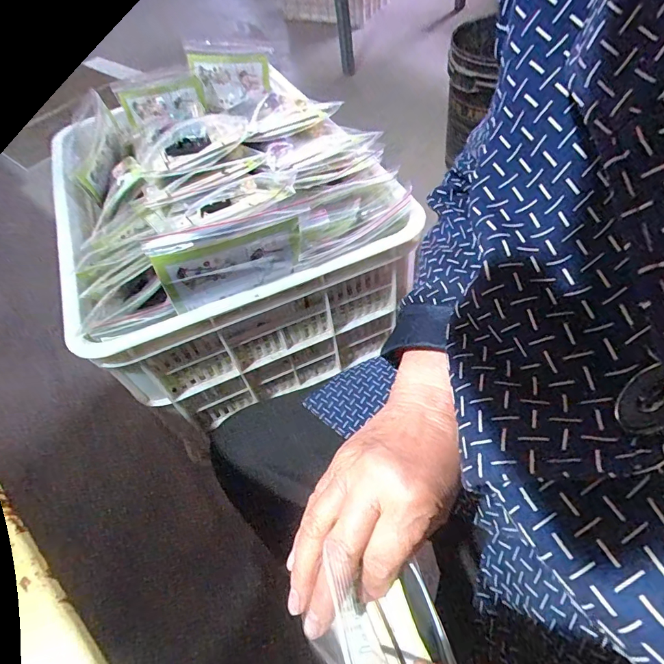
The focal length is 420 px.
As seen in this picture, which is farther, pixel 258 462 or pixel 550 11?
pixel 258 462

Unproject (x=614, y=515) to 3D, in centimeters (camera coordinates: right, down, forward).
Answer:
(9.1, 5.9, 13.5)

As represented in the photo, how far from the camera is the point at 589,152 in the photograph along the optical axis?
0.171 m

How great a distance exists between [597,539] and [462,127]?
136.0cm

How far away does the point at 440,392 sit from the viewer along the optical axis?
273mm

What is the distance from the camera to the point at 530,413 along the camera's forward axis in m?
0.155

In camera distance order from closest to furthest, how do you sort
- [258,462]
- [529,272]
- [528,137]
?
[529,272] → [528,137] → [258,462]

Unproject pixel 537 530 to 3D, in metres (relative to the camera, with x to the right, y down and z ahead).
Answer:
(0.071, 0.069, 0.145)

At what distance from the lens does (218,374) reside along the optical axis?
0.531 metres

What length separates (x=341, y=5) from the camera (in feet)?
6.181

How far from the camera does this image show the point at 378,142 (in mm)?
529

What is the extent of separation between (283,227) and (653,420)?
335 millimetres

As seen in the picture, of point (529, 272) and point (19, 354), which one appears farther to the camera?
point (19, 354)

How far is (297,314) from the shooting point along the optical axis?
515 millimetres

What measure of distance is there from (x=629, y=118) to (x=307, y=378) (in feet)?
1.714

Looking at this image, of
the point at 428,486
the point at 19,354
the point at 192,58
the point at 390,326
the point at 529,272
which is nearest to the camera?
the point at 529,272

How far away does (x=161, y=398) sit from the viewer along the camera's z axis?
0.524 m

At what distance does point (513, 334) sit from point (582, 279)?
1.32 inches

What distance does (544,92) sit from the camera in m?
0.183

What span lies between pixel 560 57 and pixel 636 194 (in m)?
0.088

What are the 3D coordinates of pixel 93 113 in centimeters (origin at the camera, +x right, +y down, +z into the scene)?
(-42.7, -39.0, 75.2)

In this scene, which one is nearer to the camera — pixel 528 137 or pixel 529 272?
pixel 529 272

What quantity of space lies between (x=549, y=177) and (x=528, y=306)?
6.4cm
